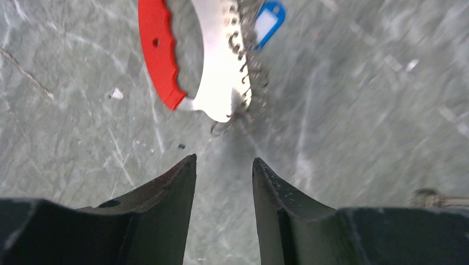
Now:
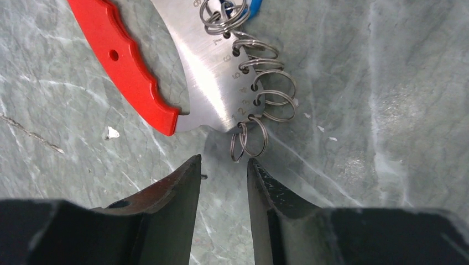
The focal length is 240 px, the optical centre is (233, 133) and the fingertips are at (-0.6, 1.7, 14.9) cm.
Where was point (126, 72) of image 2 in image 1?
[159, 56]
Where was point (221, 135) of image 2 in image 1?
[209, 118]
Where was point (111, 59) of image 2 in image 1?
[153, 44]
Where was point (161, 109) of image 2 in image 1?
[175, 89]
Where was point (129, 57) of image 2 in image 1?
[167, 48]
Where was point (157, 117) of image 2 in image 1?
[167, 94]
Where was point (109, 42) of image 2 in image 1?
[156, 32]
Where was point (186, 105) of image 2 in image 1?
[191, 92]
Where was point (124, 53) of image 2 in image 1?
[164, 44]
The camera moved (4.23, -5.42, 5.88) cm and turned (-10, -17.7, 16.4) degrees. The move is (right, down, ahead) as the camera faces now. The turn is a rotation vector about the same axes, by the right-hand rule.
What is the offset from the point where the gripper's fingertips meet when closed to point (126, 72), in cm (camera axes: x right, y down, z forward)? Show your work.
Same point in image 1: (159, 56)
Lens distortion: small
Without the rotation = (159, 56) rotated by (10, 17.7, -16.4) degrees = (208, 28)
Shift in x = 208 - 126 = 82 px
Pixels from centre = 208 - 233 = -25 px
Depth = (focal length * move right - pixels from centre * move ahead) / shift = (240 * 4.23 - (-25) * 5.88) / 82 = (1015.2 - (-147)) / 82 = 1162.2 / 82 = 14.2 cm
Right of the camera = (x - centre x) * depth / focal length = (126 - 233) * 14.2 / 240 = -6.3 cm
Down from the camera = (y - centre y) * depth / focal length = (72 - 133) * 14.2 / 240 = -3.6 cm
From the fingertips = (right, down, depth) - fingertips = (-6.3, -3.6, 14.2) - (-0.6, 1.7, 14.9) = (-5.7, -5.3, -0.7) cm
If I closed now, would that point be between the fingertips? no
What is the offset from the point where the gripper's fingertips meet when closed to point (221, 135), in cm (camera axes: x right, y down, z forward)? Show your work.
Same point in image 1: (209, 118)
Lens distortion: small
Without the rotation = (209, 118) rotated by (10, 17.7, -16.4) degrees = (274, 72)
Shift in y = 72 - 135 = -63 px
Pixels from centre = 72 - 133 = -61 px
Depth = (focal length * move down - pixels from centre * move ahead) / shift = (240 * (-5.42) - (-61) * 5.88) / (-63) = (-1300.8 - (-358.68)) / (-63) = -942.12 / (-63) = 15.0 cm
Right of the camera = (x - centre x) * depth / focal length = (221 - 233) * 15.0 / 240 = -0.8 cm
Down from the camera = (y - centre y) * depth / focal length = (135 - 133) * 15.0 / 240 = 0.1 cm
From the fingertips = (right, down, depth) - fingertips = (-0.8, 0.1, 15.0) - (-0.6, 1.7, 14.9) = (-0.2, -1.6, 0.1) cm
If I closed now, would that point be between the fingertips? maybe
